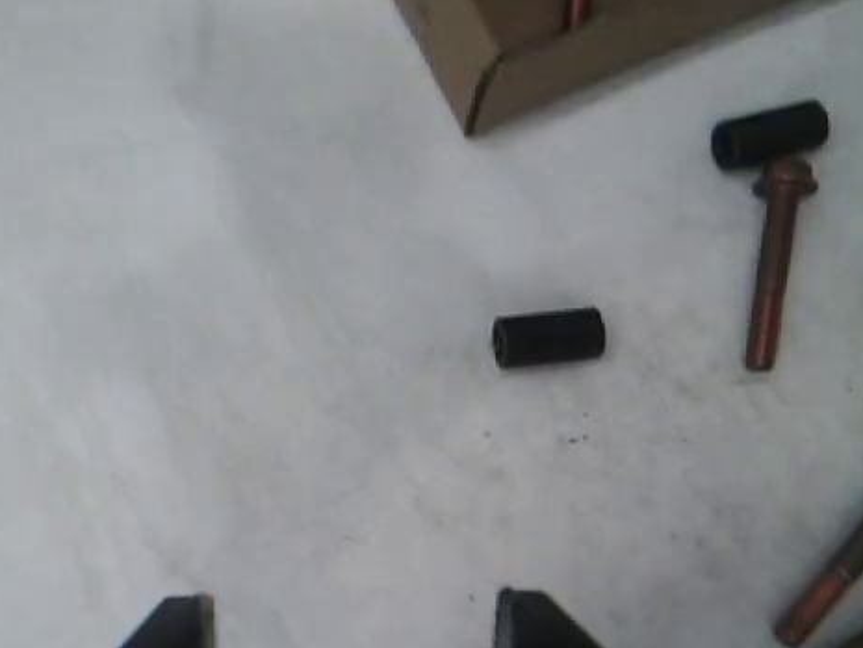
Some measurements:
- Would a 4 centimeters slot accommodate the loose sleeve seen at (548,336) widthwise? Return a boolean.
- True
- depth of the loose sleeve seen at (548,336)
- 30.1 centimeters or so.
